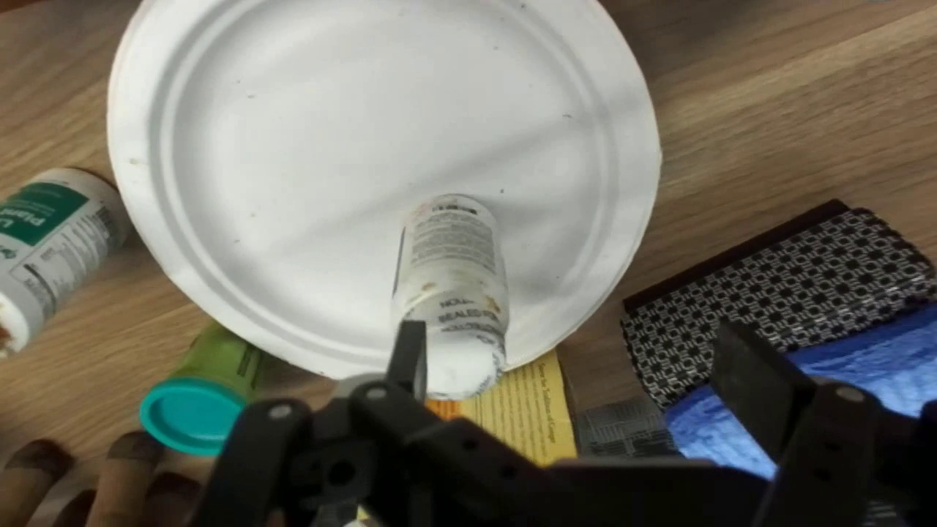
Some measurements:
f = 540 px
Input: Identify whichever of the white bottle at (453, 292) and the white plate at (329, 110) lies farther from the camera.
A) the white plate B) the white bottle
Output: A)
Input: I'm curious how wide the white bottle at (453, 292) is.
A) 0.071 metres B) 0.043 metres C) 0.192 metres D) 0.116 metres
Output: B)
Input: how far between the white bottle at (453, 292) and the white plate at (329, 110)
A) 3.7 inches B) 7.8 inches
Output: A)
